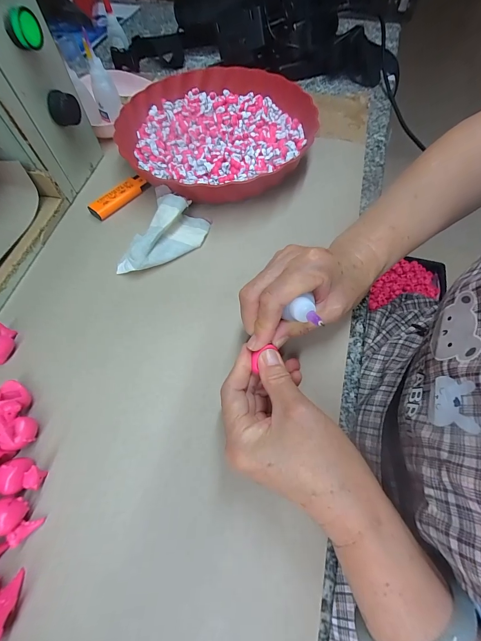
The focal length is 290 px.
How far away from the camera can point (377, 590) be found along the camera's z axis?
0.15m

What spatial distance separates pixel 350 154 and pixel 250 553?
462mm

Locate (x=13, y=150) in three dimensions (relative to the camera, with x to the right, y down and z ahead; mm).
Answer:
(-235, -176, 301)

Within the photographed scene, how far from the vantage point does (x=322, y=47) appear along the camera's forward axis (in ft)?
1.55

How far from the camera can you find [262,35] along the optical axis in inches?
17.87

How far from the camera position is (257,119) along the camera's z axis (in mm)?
408

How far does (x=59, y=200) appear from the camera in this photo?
1.132ft

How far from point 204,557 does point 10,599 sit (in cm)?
12.4

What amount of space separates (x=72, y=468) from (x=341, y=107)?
0.58m

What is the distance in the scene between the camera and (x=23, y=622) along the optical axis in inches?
7.47

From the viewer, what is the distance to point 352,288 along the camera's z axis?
0.756 ft

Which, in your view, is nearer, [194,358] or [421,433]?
[421,433]

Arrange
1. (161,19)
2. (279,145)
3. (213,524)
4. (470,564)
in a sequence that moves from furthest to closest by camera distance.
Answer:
(161,19) > (279,145) > (213,524) > (470,564)

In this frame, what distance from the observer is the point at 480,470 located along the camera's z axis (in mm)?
153

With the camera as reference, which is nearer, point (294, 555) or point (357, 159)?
point (294, 555)

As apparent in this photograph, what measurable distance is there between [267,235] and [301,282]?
157 millimetres

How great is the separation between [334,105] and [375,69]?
0.17 meters

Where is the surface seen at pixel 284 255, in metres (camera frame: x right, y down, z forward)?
(0.033, -0.050, 0.220)

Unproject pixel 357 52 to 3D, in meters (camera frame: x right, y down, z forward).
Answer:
(0.199, -0.455, 0.492)

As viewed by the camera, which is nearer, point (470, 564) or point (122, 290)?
point (470, 564)

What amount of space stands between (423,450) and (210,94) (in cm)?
48.8

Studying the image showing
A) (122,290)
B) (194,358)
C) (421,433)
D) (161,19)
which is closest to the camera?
(421,433)

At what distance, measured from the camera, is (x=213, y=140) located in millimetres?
400
